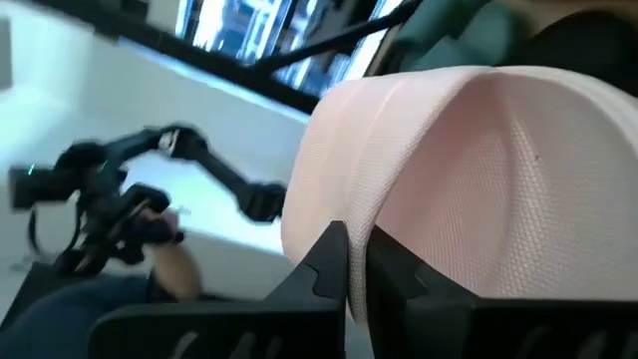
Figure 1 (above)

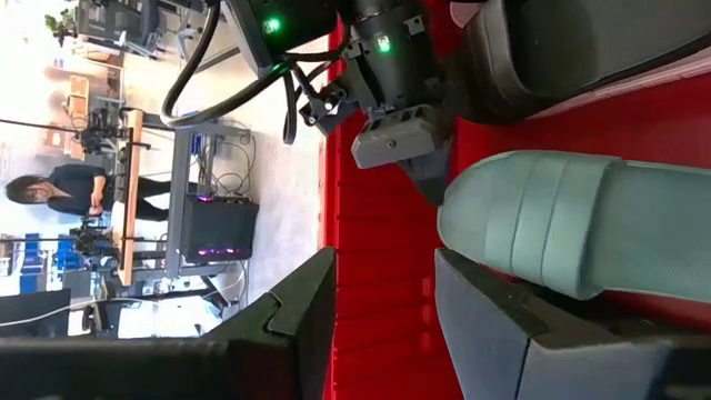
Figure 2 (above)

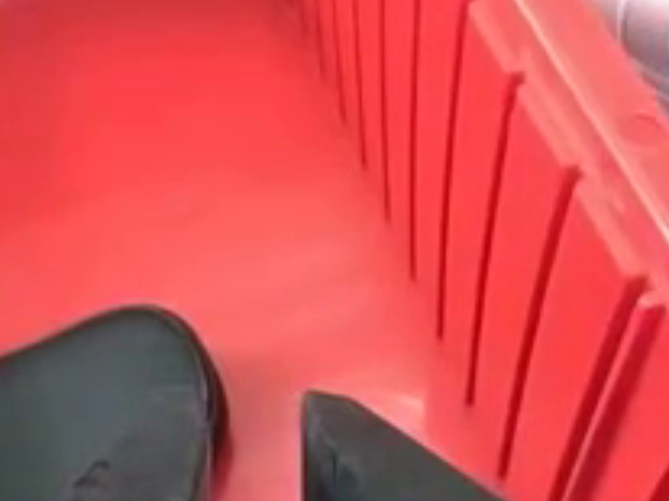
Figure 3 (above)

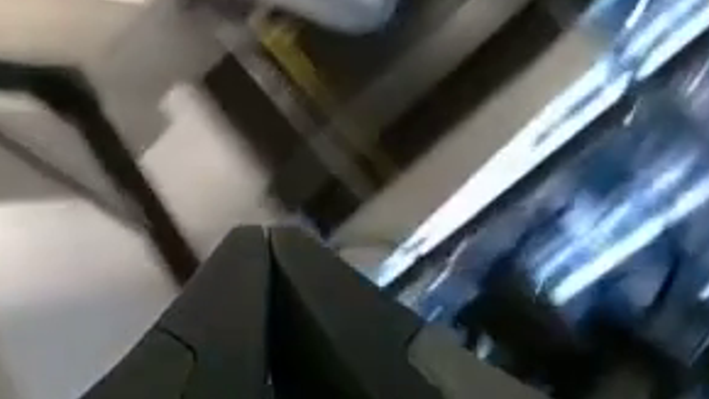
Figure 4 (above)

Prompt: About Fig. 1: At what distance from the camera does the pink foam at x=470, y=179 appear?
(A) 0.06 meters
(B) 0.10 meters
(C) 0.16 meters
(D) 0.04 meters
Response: C

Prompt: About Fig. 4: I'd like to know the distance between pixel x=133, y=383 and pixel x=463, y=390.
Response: 0.03 meters.

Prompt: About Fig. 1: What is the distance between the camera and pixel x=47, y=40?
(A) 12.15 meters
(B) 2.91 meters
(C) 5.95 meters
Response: B

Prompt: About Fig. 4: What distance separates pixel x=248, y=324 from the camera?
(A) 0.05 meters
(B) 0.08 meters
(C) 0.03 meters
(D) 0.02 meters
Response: B

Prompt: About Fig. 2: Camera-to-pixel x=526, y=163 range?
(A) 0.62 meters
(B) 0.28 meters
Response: B

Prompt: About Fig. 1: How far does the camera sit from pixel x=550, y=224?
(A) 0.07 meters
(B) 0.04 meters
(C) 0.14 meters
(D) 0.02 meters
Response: C

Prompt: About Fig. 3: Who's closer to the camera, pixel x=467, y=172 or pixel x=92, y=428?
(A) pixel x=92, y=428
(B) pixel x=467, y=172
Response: B

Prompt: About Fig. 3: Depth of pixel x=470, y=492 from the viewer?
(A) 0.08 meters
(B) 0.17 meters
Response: A

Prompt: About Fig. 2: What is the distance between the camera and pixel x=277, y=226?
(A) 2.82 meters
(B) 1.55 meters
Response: A

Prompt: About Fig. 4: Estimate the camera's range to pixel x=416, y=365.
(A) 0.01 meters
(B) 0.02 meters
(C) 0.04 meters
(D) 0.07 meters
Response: D

